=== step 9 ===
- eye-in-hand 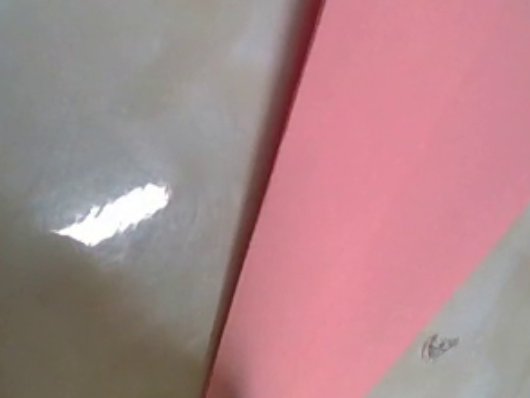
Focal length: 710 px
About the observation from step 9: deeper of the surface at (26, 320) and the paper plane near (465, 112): paper plane near (465, 112)
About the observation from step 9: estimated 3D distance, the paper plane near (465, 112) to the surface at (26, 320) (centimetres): 7.5
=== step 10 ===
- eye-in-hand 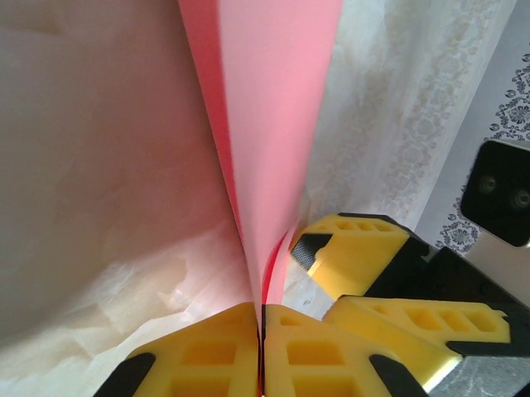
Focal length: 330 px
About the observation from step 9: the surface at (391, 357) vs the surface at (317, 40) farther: surface at (391, 357)
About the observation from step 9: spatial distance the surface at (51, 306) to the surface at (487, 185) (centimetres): 8.2
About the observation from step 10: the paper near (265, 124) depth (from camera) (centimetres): 10.9
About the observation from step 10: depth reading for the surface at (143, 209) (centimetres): 8.8
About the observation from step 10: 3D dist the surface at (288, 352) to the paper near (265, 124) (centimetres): 7.1
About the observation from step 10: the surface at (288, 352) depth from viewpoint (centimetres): 6.7
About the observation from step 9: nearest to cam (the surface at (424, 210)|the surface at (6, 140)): surface at (6, 140)
